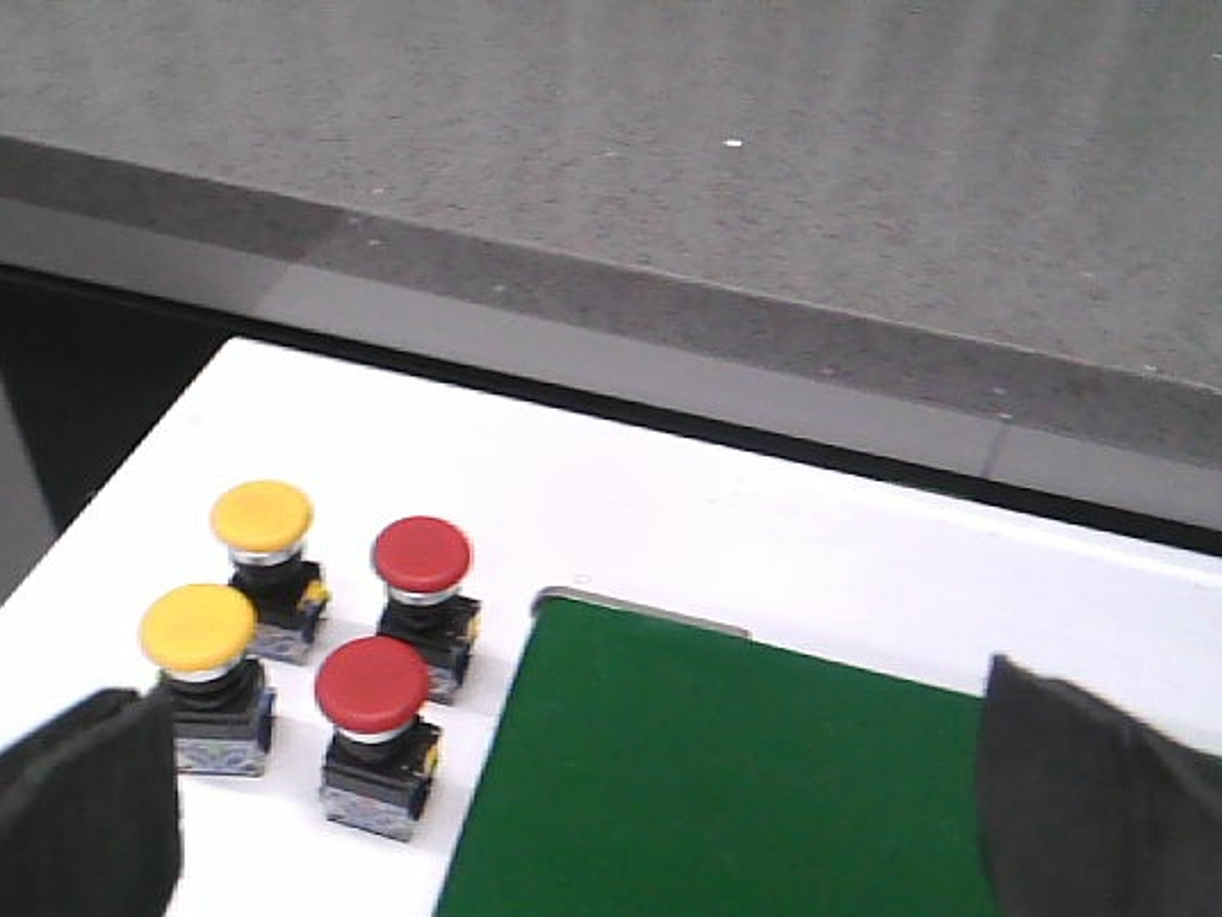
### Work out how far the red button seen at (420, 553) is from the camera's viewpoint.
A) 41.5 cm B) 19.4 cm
A

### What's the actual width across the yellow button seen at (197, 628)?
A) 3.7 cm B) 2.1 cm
A

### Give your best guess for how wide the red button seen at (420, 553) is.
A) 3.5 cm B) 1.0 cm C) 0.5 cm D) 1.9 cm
A

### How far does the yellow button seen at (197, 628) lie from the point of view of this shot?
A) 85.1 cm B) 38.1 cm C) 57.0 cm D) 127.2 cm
B

